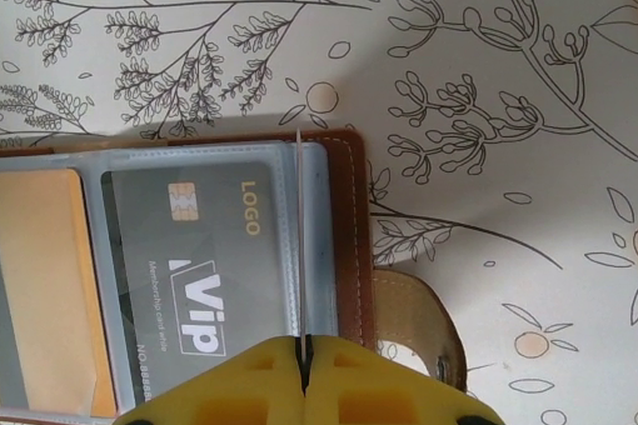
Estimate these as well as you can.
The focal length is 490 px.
Input: For the orange credit card at (38, 276) and the brown card holder at (350, 239), which is farther from the gripper's fingertips?
Output: The orange credit card
Input: If the gripper kept going straight, would its path pass within 10 mm of the dark grey credit card at (200, 265)?
Output: No
